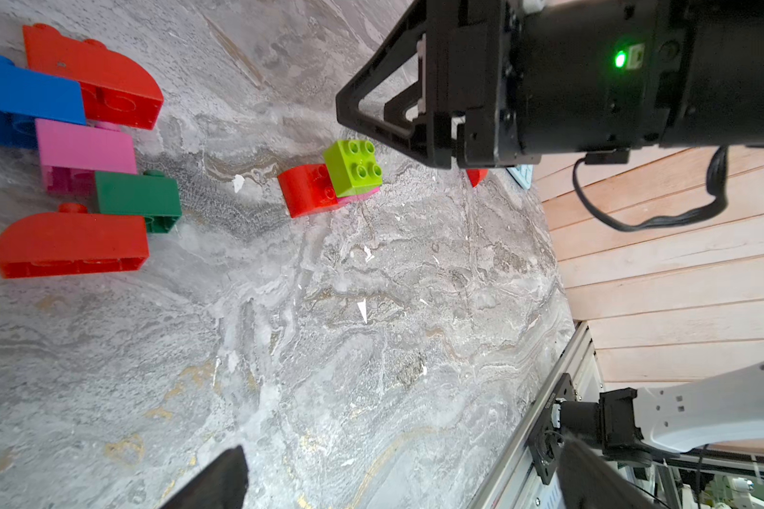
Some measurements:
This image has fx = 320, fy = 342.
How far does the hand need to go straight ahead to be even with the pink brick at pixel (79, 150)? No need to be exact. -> about 0.09 metres
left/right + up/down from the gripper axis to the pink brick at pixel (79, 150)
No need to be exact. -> 0.14 metres to the left, 0.07 metres up
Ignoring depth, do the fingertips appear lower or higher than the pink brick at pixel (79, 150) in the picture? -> lower
